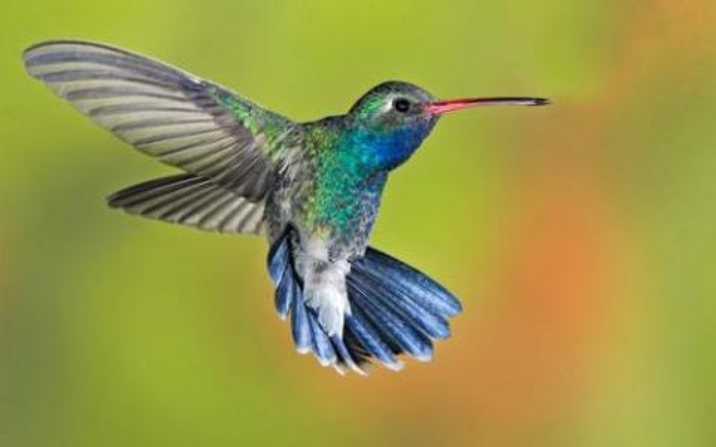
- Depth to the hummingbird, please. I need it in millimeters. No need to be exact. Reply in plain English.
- I'd say 318 mm.
